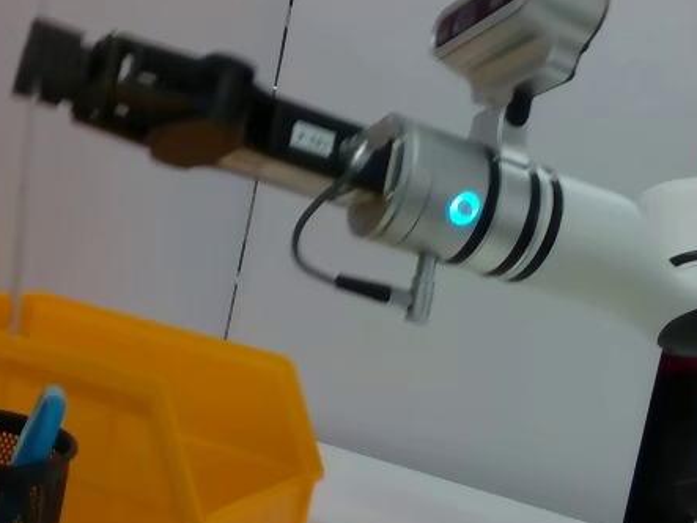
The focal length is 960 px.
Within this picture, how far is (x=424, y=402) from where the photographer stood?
0.842 m

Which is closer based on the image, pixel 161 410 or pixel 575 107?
pixel 161 410

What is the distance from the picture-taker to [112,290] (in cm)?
72.1

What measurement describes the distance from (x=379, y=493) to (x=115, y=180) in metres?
0.304

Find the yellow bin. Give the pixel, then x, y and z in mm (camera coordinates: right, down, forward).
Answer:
(142,468), at (-93, 94, 436)

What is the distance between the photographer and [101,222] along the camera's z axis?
2.271 feet

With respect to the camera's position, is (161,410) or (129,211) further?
(129,211)

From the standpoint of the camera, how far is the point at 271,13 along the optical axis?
33.40 inches

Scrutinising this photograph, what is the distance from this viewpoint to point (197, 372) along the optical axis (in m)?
0.558

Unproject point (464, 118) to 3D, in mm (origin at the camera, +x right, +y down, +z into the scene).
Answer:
(101, -124, 833)

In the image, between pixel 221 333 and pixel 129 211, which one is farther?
pixel 221 333

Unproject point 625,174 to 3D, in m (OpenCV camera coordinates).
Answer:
(0.233, -0.074, 0.803)

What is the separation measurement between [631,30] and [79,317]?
50.4cm

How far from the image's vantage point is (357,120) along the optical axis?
33.67 inches

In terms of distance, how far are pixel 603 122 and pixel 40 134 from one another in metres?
0.450

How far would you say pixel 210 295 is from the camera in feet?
2.807

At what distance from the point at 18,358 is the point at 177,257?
33.9 cm

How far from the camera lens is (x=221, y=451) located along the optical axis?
548 mm
